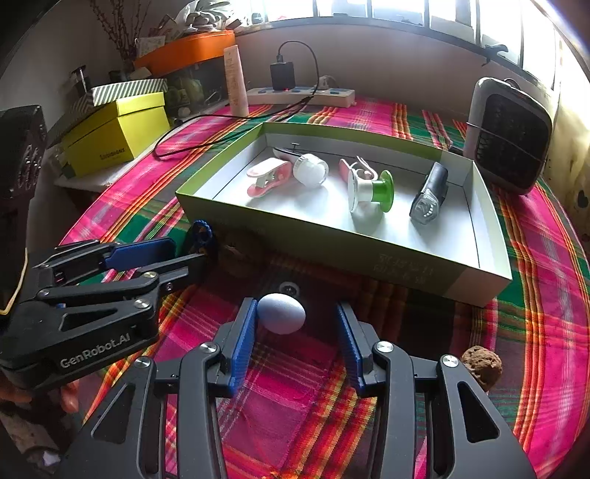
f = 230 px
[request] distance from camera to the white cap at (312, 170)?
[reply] ~0.182 m
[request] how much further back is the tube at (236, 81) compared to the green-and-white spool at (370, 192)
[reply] ~0.155 m
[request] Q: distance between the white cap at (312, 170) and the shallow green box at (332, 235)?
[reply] ~0.084 m
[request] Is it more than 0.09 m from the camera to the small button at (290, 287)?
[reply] yes
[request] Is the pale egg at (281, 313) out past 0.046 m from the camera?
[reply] yes
